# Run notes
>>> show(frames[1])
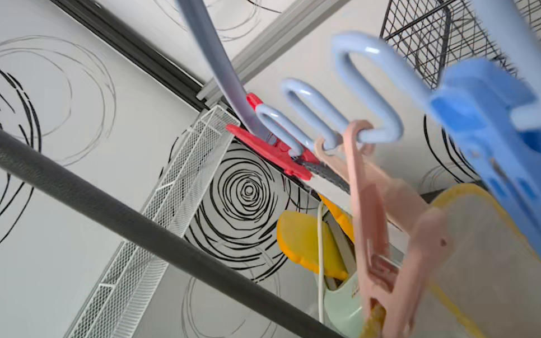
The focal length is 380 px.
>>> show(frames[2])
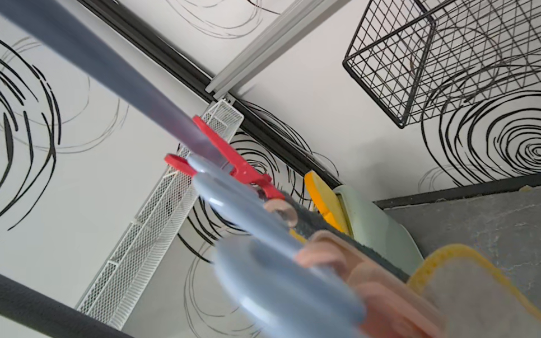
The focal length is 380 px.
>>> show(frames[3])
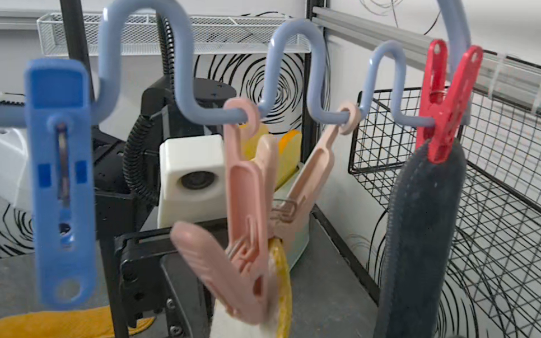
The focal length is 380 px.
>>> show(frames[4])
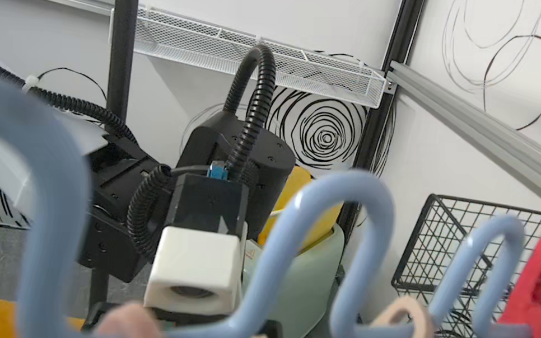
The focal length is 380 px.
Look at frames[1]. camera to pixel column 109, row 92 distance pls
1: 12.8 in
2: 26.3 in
2: 26.3 in
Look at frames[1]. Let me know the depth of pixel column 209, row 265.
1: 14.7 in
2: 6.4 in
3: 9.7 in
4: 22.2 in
3: 9.7 in
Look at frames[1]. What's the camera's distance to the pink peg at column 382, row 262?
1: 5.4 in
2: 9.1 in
1: 5.4 in
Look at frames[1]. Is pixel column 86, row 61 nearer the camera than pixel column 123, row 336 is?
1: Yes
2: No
2: No
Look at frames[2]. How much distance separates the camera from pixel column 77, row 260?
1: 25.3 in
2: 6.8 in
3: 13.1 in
1: 25.3 in
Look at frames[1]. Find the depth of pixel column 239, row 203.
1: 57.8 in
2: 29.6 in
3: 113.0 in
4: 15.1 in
2: 29.6 in
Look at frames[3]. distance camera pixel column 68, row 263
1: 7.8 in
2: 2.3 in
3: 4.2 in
3: 4.2 in
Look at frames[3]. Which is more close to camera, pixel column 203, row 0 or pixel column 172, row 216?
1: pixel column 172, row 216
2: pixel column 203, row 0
1: pixel column 172, row 216
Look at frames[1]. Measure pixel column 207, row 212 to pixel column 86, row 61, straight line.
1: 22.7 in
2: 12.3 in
2: 12.3 in
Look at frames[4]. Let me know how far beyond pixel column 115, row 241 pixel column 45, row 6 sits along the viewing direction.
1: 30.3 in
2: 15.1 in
2: 15.1 in
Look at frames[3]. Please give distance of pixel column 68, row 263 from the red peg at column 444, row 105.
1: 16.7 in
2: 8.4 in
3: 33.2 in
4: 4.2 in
4: 4.2 in
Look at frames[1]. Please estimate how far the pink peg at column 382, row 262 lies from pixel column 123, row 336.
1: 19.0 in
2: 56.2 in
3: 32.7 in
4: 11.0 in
1: 19.0 in
